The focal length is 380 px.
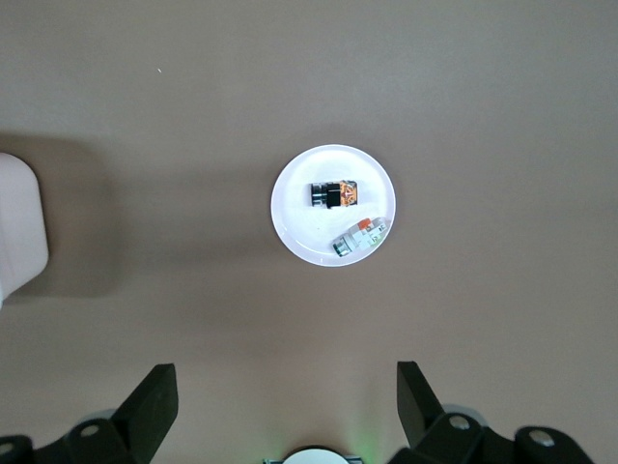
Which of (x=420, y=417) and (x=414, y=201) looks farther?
(x=414, y=201)

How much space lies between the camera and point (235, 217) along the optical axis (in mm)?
579

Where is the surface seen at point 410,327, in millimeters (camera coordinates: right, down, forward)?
(167, 157, 626)

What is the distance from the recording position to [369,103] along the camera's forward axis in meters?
0.530

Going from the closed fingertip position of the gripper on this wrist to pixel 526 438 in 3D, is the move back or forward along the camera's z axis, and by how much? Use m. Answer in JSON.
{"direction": "back", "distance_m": 0.068}

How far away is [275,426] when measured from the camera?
687mm

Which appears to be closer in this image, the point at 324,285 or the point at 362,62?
the point at 362,62

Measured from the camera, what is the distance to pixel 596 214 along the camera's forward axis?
0.569 m

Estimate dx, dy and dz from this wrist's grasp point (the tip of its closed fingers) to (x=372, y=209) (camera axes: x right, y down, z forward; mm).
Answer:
(103, -97, 405)

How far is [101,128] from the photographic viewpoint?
21.43 inches

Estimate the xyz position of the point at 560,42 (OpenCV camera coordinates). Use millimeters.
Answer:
(339, -261, 504)

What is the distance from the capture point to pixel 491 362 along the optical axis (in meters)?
0.643

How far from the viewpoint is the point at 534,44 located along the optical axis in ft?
1.659

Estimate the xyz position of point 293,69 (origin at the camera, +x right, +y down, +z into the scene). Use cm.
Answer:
(-2.5, -22.9, 51.9)

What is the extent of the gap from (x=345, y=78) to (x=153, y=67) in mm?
270

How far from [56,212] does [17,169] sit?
8.3 cm

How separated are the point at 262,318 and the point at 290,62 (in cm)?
39.8

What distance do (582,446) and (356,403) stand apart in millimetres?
431

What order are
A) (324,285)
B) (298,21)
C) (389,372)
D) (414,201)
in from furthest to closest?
(389,372), (324,285), (414,201), (298,21)

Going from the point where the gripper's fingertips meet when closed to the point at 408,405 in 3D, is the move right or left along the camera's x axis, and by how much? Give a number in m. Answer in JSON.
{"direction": "right", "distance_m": 0.045}

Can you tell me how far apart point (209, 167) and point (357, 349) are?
1.264 feet

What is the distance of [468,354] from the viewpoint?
639 millimetres

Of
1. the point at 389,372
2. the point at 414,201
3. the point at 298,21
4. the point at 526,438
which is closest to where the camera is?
the point at 526,438

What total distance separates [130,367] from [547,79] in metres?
0.804

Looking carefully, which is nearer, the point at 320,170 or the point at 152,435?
the point at 152,435

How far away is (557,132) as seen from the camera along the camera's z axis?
1.762 ft

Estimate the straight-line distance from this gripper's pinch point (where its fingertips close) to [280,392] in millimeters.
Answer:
552
